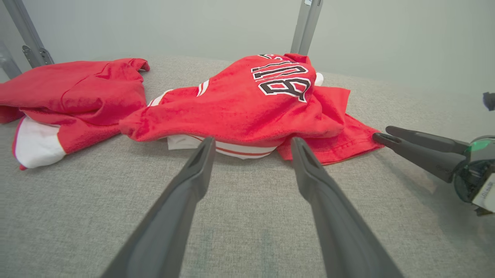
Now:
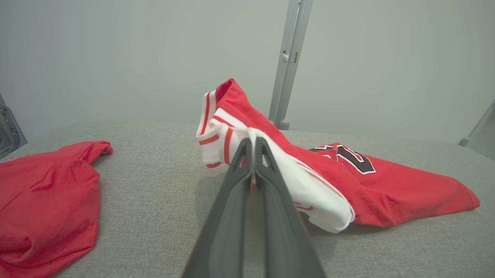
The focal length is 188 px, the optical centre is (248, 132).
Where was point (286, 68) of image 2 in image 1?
[309, 10]
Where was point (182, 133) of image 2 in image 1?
[207, 61]
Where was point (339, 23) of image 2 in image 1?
out of view
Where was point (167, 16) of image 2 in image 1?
out of view
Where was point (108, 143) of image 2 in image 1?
[146, 61]
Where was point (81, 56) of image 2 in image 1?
out of view
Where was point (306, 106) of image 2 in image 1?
[328, 54]
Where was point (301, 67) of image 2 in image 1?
[326, 10]
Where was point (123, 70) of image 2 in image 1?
[148, 12]
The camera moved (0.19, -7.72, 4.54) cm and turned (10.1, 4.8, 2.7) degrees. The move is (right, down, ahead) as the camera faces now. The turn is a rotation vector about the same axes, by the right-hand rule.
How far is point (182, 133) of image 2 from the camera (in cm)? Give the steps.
Match in image 1: (207, 61)
Lens distortion: small
Without the rotation = (207, 61) rotated by (-10.1, -4.8, -2.7) degrees = (190, 98)
Parallax in y = 98 - 133 = -35 px
Pixels from centre = 98 - 132 = -34 px
Depth = (focal length × move down - pixels from centre × move ahead) / parallax = (188 × (-7.72) - (-34) × 4.54) / (-35) = (-1451.36 - (-154.36)) / (-35) = -1297 / (-35) = 37.1 cm
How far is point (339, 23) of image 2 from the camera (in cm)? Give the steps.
Match in image 1: out of view, so can't triangulate
Depth ≈ 59.6 cm
